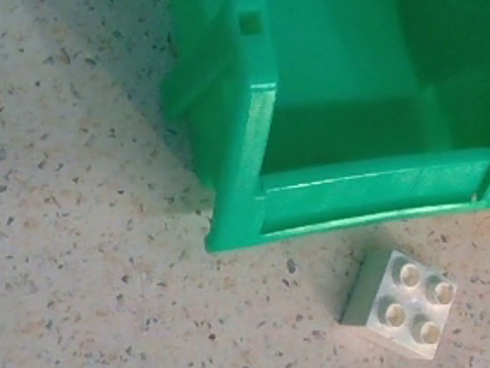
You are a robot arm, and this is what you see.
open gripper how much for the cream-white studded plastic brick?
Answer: 36 mm
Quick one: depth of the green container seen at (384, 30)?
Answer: 276 mm
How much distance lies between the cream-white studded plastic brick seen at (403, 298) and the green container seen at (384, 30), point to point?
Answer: 112 mm
